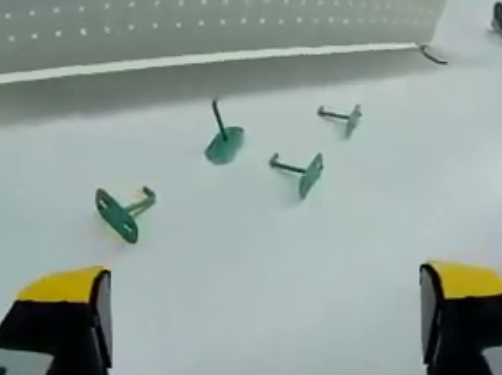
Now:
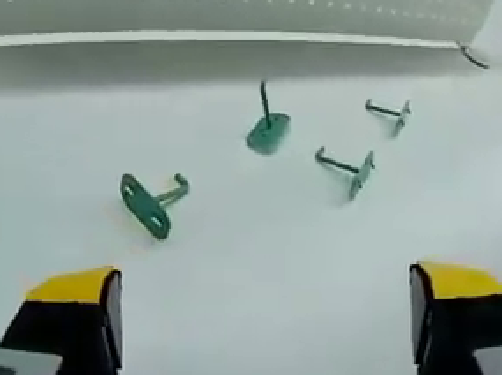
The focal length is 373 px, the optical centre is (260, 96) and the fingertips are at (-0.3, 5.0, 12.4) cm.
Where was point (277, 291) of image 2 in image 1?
[237, 283]
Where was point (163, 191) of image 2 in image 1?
[133, 202]
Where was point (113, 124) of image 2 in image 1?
[86, 148]
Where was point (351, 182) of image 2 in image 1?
[300, 182]
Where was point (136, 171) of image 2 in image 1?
[107, 187]
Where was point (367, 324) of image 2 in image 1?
[330, 315]
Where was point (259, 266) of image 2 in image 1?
[220, 262]
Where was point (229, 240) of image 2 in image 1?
[192, 241]
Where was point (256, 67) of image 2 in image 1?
[213, 87]
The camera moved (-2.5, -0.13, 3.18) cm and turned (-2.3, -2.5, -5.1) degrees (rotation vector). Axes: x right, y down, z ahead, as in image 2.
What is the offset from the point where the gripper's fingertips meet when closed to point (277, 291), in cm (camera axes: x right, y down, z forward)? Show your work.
Same point in image 1: (237, 283)
Lens distortion: too large to triangulate
Depth by eye ≈ 18.8 cm
Right of the camera ≈ 1.0 cm
Down from the camera ≈ 10.9 cm
From the fingertips = (right, down, depth) - fingertips = (1.0, 10.9, 18.8) - (-0.3, 5.0, 12.4) = (1.3, 5.9, 6.4) cm
Would the fingertips close on that exact spot? no
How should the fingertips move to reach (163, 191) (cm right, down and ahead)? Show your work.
Same point in image 1: (133, 202)
Lens distortion: too large to triangulate
Depth by eye ≈ 22.6 cm
Right of the camera ≈ -6.1 cm
Down from the camera ≈ 6.0 cm
From the fingertips = (right, down, depth) - fingertips = (-6.1, 6.0, 22.6) - (-0.3, 5.0, 12.4) = (-5.8, 1.0, 10.2) cm
Would the fingertips close on that exact spot? no
